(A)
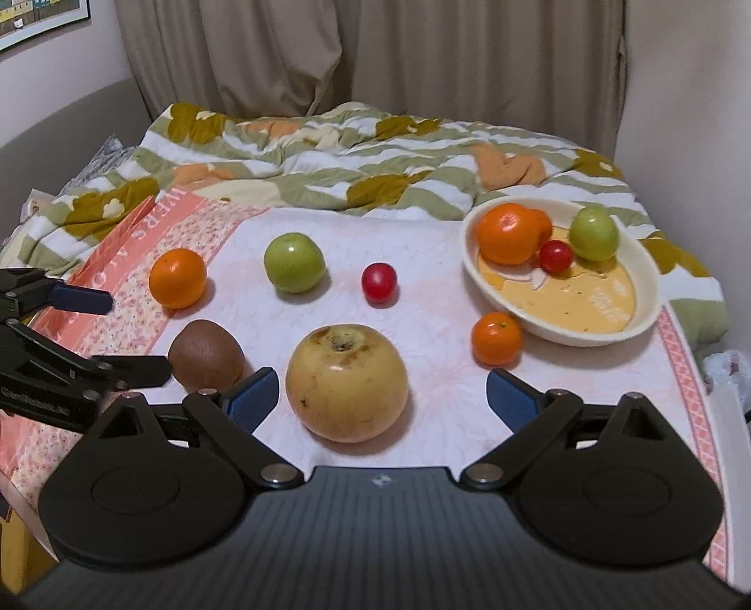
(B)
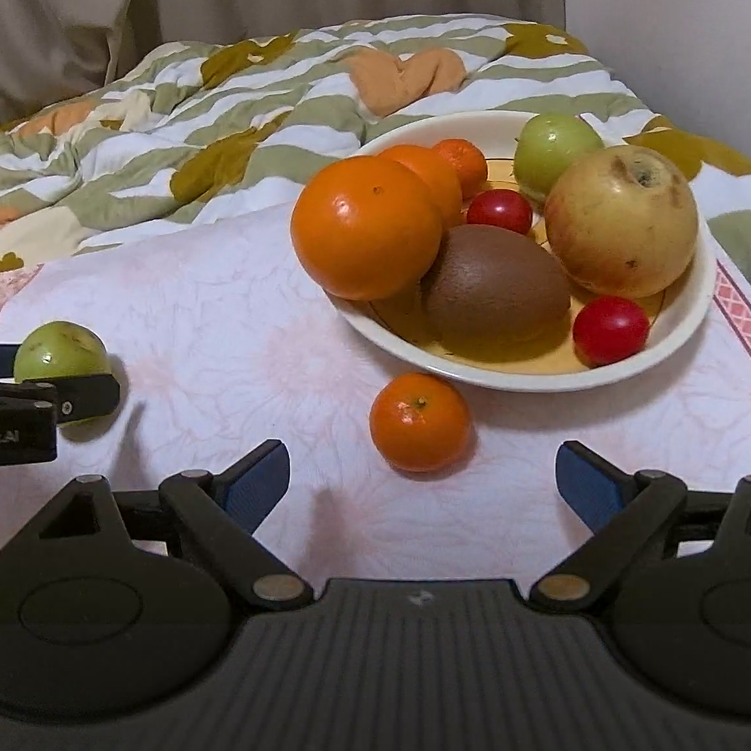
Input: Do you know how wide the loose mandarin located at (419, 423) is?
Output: about 38 mm
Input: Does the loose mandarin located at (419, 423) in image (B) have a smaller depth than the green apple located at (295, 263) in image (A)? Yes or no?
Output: yes
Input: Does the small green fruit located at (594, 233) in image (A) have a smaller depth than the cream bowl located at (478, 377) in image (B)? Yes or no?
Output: no
